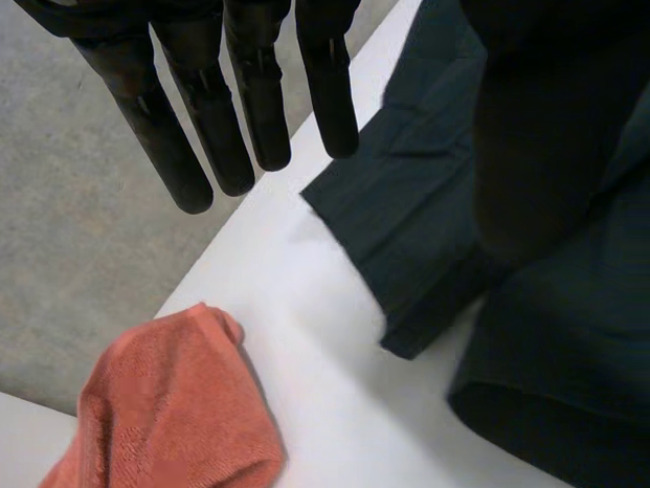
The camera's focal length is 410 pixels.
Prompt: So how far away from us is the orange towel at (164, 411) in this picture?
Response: 0.278m

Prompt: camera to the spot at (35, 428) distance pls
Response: 0.529m

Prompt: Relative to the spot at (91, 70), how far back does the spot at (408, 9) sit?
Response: 0.100m

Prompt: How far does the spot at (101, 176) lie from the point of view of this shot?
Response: 0.551m

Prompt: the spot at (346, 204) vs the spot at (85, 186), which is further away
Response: the spot at (85, 186)

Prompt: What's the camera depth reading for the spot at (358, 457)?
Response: 0.232m

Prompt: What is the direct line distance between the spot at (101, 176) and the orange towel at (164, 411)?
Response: 0.393m

